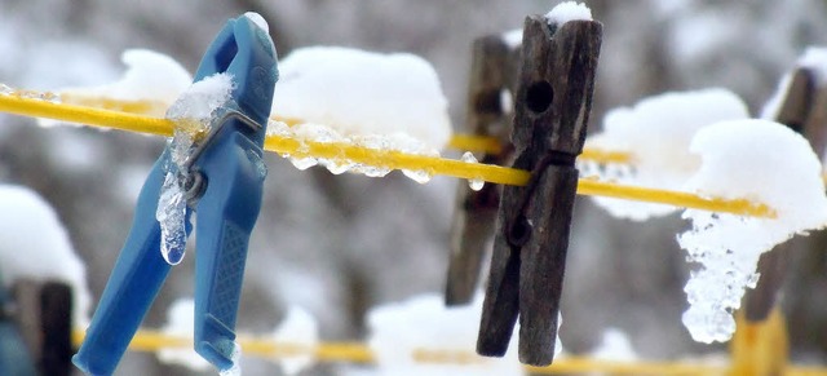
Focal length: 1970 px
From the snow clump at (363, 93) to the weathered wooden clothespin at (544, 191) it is 110 mm.
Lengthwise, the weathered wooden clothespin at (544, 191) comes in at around 77 mm.
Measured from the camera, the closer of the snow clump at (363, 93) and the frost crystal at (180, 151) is the frost crystal.
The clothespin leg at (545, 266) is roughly 9 mm across.
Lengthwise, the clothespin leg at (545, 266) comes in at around 45 mm.
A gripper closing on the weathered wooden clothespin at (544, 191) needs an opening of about 16 mm.
